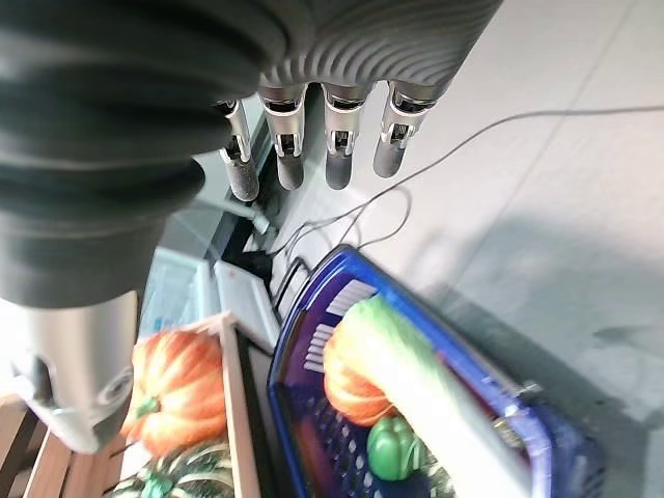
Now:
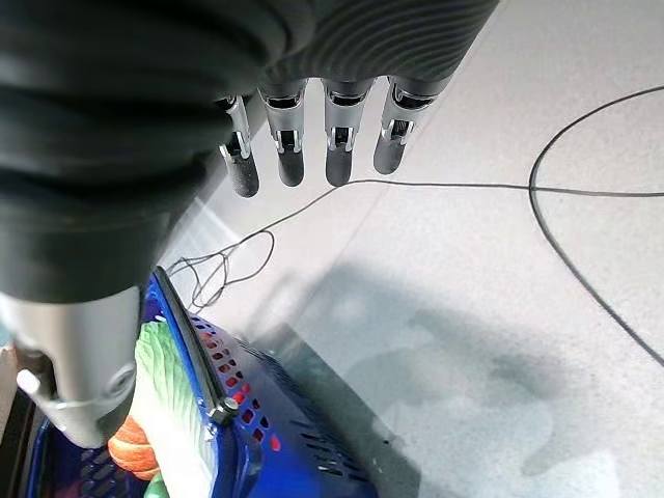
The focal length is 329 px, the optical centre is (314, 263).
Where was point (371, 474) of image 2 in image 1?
[589, 432]
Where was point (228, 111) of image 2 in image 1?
on the gripper
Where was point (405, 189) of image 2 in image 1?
[592, 119]
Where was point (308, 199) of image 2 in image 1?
[447, 147]
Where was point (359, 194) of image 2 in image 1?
[522, 132]
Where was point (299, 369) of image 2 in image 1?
[470, 329]
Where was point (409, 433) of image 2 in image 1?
[630, 395]
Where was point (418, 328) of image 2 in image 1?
[634, 285]
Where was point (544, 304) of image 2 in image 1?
out of view
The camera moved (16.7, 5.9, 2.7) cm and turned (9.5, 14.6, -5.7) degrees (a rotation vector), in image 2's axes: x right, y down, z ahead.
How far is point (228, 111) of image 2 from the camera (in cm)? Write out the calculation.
Match in image 1: it moves with the camera, so can't triangulate
Estimated depth ≈ 11.7 cm
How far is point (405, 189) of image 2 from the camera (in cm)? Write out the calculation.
Match in image 1: (592, 119)
Lens distortion: small
With the camera's turn undone = (592, 119) rotated by (-9.5, -14.6, 5.7) degrees = (471, 215)
Shift in x = 471 - 405 = 66 px
Pixels from centre = 471 - 314 = 157 px
Depth = (focal length * move right - pixels from centre * move ahead) / shift = (329 * 16.7 - 157 * 2.7) / 66 = (5494.3 - 423.9) / 66 = 5070.4 / 66 = 76.8 cm
